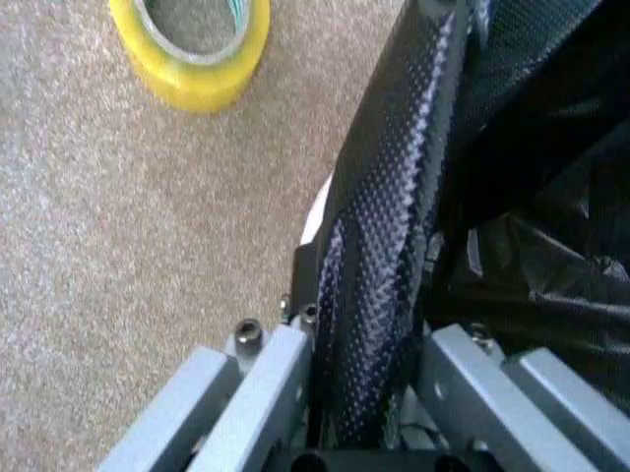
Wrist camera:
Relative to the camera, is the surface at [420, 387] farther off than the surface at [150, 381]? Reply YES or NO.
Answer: NO
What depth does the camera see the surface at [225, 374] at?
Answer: 0.080 m
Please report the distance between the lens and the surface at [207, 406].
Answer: 0.073 m
